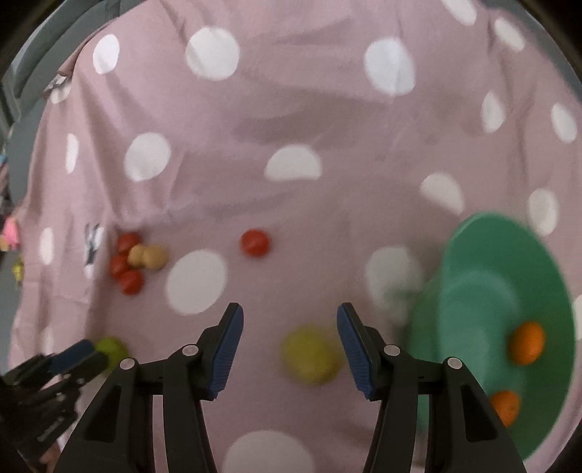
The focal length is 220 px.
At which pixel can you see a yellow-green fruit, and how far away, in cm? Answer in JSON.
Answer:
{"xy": [312, 354], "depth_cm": 14.0}

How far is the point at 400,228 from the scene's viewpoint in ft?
0.632

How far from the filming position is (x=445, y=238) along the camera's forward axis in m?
0.195

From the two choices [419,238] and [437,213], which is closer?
[419,238]

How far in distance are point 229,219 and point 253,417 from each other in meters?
0.193

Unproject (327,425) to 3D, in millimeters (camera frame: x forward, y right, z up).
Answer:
(124, 27, -127)

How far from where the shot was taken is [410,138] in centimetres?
23.5

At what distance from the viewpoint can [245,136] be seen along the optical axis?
251mm

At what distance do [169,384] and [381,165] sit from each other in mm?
299

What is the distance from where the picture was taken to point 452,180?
0.806 feet

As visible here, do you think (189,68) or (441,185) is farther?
(441,185)

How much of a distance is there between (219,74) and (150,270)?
23.5 centimetres

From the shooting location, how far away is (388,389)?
6.0 cm

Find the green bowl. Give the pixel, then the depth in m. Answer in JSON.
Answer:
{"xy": [473, 291], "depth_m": 0.165}

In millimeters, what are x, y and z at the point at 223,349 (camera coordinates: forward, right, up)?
(80, -26, -39)

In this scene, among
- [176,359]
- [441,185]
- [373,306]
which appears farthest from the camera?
[441,185]

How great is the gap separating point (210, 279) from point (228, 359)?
0.455 feet

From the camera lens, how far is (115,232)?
21.8 centimetres

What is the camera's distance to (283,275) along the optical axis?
0.661 feet
